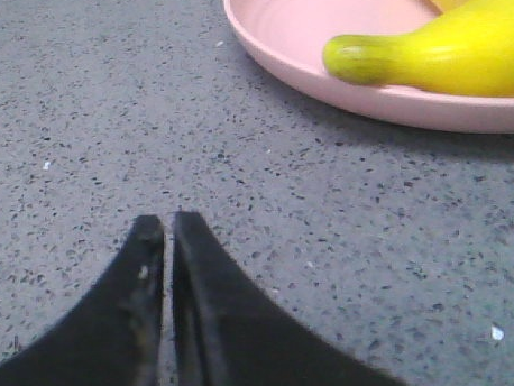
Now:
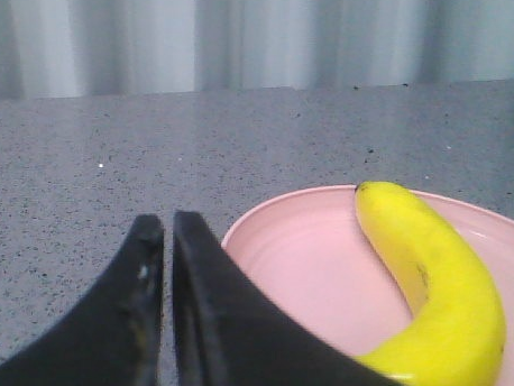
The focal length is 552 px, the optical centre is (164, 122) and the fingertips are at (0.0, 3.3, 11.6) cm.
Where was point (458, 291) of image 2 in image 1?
out of view
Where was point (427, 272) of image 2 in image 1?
out of view
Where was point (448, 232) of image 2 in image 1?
out of view
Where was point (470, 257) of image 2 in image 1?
out of view
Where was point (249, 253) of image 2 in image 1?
[255, 5]
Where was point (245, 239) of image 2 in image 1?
out of view
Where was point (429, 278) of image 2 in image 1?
out of view
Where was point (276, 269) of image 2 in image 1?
[288, 18]
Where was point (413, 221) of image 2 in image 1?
out of view
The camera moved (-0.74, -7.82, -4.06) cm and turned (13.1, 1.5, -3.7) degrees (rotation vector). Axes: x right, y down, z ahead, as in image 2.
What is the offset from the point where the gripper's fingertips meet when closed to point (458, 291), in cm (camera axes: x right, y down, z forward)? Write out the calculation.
Match in image 1: out of view, so can't triangulate
Depth ≈ 26.4 cm
Right of the camera ≈ 13.9 cm
Down from the camera ≈ 8.0 cm
From the fingertips = (right, down, depth) - fingertips = (13.9, 8.0, 26.4) - (0.0, 3.3, 11.6) = (13.9, 4.7, 14.8) cm
Between the fingers? no
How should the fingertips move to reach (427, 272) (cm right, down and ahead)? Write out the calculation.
Match in image 1: out of view, so can't triangulate
Depth ≈ 28.7 cm
Right of the camera ≈ 13.5 cm
Down from the camera ≈ 7.7 cm
From the fingertips = (right, down, depth) - fingertips = (13.5, 7.7, 28.7) - (0.0, 3.3, 11.6) = (13.5, 4.4, 17.1) cm
Between the fingers? no
